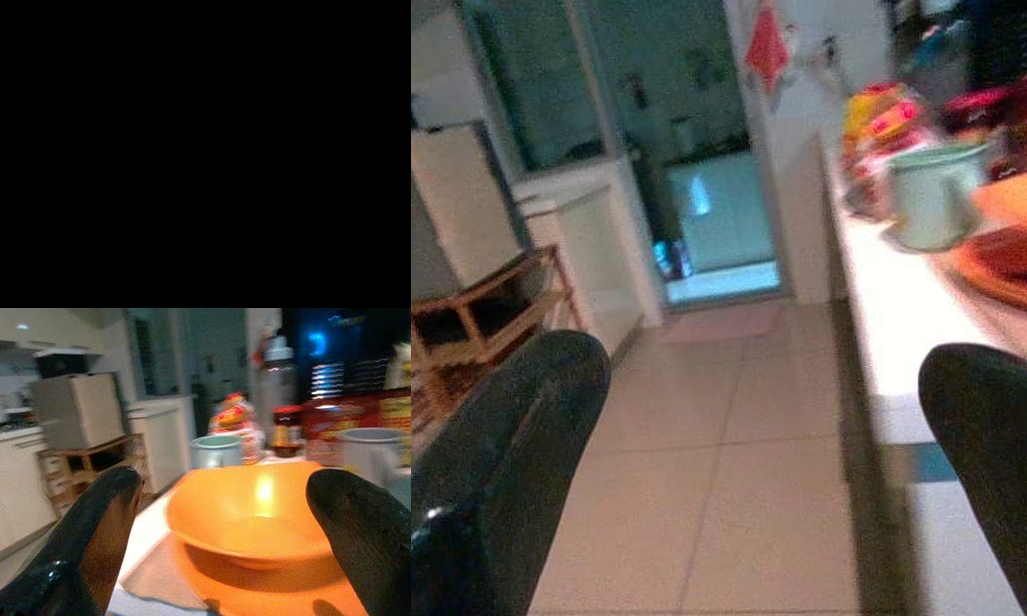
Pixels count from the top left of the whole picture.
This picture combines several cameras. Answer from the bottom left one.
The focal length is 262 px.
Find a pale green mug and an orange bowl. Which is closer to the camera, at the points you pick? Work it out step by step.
Pale green mug: pixel (218, 450), depth ≈ 39.3 cm
Orange bowl: pixel (254, 510), depth ≈ 30.3 cm
Compare the depths: 30.3 < 39.3
Answer: orange bowl
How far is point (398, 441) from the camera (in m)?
0.33
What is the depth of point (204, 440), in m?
0.45
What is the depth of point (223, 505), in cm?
30.5
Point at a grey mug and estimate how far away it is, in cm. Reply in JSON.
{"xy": [369, 453], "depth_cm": 33.7}
